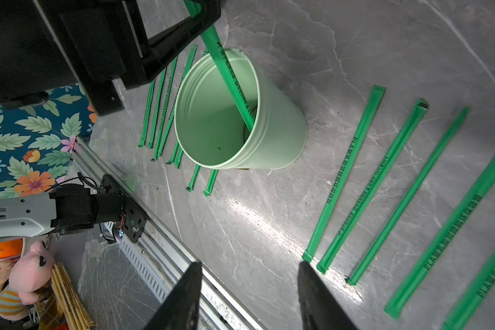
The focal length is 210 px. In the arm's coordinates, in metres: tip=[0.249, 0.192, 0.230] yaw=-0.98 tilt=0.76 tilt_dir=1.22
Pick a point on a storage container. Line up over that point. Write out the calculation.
Storage container: at (276, 130)
Spot straight below the gripper: (321, 215)
Offset right in the image: about -0.021 m
Offset up in the image: about 0.089 m
Image right, in the arm's axes = (cos(yaw), sin(yaw)) = (cos(-0.98), sin(-0.98)) = (0.557, -0.830)
Image up, in the arm's axes = (-sin(yaw), cos(yaw)) = (0.830, 0.557)
Move = offset right * image right + offset up * image up = -0.021 * (0.557, -0.830) + 0.089 * (0.830, 0.557) = (0.062, 0.067) m
Target = tip + move = (0.249, 0.192) + (0.062, 0.067) = (0.311, 0.259) m
Distance to move = sqrt(0.062^2 + 0.067^2) = 0.091 m
Lined up already (within 0.02 m)? 0.091 >= 0.02, so no
